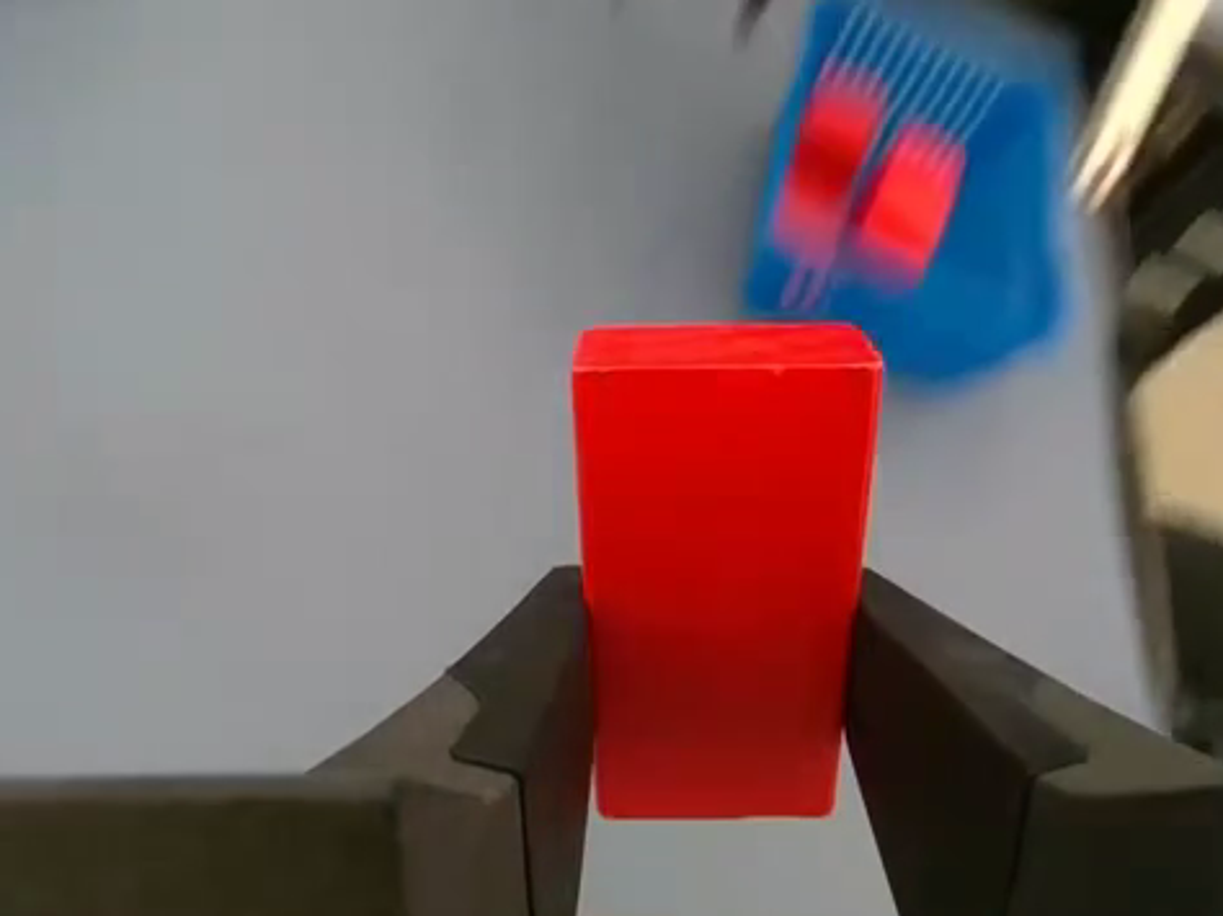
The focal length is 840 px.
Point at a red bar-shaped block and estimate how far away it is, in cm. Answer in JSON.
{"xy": [723, 563], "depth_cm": 9.0}
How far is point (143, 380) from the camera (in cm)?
24.1
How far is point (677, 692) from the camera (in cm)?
9.6
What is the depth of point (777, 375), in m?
0.083
